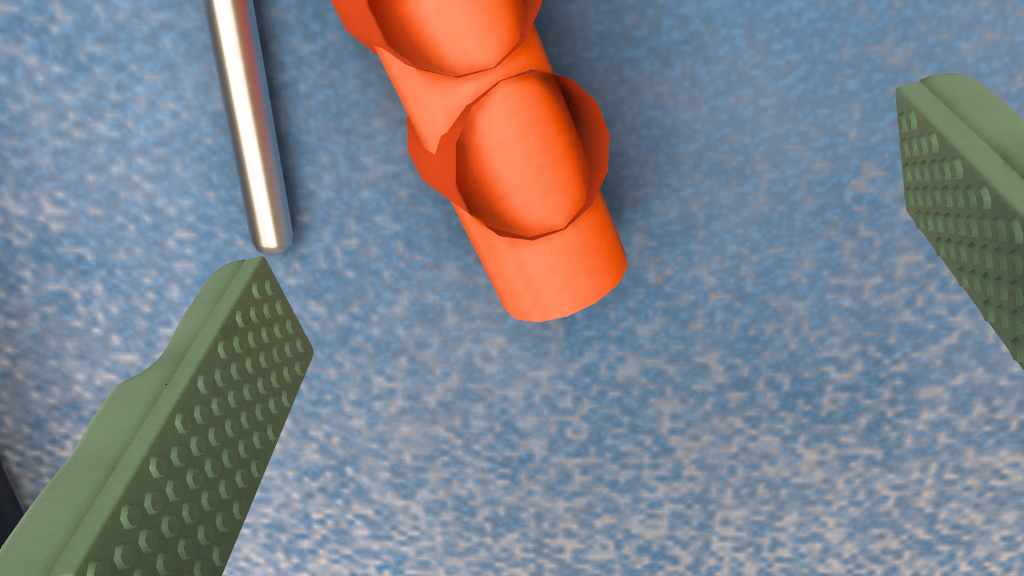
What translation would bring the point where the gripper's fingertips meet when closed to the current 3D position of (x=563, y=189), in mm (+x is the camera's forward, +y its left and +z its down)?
(49, -1, -13)

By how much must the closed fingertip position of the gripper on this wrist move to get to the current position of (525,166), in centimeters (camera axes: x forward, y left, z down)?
(4.3, 0.7, -1.7)

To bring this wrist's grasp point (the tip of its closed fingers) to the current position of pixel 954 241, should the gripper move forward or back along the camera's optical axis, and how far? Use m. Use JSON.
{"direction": "back", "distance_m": 0.027}

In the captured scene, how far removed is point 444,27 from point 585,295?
7.0cm

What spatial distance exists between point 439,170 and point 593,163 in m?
0.036

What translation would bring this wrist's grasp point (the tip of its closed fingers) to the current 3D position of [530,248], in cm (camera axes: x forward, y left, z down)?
(5.3, 0.6, 0.0)

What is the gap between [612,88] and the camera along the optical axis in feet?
0.697

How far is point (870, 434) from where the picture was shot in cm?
26.5

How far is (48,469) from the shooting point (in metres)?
0.290

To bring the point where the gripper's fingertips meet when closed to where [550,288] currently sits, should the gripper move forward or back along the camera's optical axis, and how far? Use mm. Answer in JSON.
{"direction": "forward", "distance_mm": 58}

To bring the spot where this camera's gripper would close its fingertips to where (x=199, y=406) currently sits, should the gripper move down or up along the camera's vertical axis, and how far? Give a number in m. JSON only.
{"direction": "down", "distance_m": 0.025}

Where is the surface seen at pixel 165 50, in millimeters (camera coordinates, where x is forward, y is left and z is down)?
(213, 85, -58)

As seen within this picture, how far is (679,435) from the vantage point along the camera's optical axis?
26.9 centimetres

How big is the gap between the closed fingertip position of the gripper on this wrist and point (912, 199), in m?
0.053

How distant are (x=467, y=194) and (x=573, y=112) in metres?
0.033

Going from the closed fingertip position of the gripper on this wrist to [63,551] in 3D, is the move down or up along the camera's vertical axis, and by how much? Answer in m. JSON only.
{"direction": "down", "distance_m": 0.038}

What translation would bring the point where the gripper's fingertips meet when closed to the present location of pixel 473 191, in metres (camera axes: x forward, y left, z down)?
(0.048, 0.019, -0.013)

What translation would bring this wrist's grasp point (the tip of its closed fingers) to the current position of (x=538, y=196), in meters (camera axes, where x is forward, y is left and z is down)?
(0.047, 0.004, -0.011)

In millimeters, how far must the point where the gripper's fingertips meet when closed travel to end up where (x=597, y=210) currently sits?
60

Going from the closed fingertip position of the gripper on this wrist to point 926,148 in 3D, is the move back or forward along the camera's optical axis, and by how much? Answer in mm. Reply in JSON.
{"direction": "back", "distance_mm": 25}
